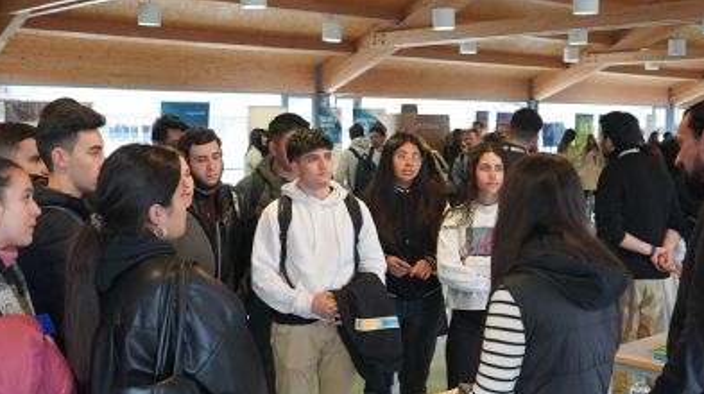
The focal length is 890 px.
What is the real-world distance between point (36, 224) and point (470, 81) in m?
14.2

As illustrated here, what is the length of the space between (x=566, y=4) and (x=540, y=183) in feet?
36.5

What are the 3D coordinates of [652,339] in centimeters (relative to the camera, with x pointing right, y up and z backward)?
(123, -58, -365)

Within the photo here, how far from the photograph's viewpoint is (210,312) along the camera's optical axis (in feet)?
5.86

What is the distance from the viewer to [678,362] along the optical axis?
220cm

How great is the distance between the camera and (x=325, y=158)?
11.0 ft

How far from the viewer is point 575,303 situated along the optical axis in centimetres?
182

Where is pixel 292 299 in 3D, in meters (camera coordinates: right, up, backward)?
(-0.22, -0.38, -3.24)

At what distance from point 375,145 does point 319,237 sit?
16.5 ft

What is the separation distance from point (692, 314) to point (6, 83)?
995cm

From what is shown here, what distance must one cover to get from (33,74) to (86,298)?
9787 millimetres

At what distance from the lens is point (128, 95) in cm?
1200

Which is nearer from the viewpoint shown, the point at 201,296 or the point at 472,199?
the point at 201,296

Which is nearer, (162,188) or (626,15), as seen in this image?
(162,188)

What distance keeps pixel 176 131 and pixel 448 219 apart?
1388 mm

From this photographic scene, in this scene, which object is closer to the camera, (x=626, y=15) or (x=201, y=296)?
(x=201, y=296)

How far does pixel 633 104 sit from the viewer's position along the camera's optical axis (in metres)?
19.7

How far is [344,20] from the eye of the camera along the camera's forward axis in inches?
475

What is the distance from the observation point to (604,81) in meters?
18.8

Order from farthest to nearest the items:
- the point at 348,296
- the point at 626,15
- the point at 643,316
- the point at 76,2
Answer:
the point at 626,15 → the point at 76,2 → the point at 643,316 → the point at 348,296

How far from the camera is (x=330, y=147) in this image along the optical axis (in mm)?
3368

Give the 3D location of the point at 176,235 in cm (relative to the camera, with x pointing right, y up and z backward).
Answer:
(-39, -9, -197)

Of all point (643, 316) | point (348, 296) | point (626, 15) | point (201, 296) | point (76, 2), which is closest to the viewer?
point (201, 296)
